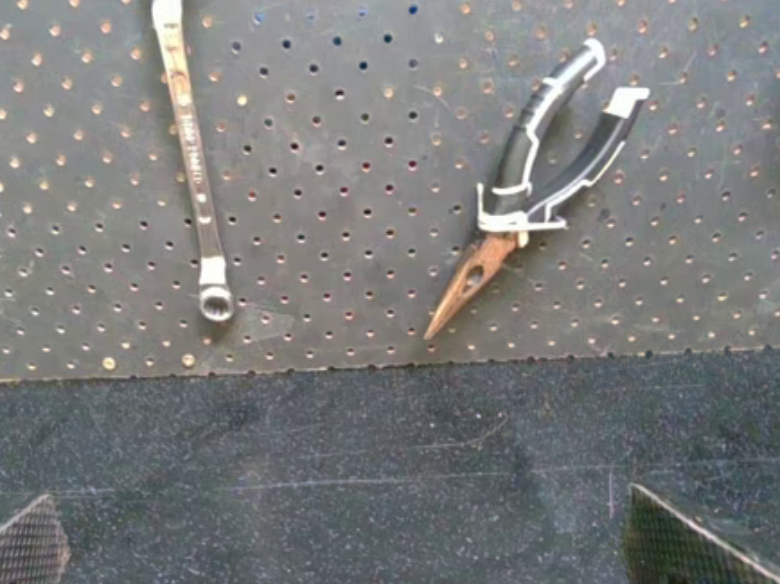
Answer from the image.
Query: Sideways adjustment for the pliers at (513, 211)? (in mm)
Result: Right by 80 mm.
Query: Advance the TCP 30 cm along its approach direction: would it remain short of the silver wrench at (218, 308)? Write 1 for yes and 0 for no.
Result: 0
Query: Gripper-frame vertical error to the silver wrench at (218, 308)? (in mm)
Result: Down by 81 mm.
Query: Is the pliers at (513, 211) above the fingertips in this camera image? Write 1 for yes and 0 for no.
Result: 1.
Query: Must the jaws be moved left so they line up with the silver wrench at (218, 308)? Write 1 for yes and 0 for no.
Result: 1
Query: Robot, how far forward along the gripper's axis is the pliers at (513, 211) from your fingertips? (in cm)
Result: 22.5 cm.
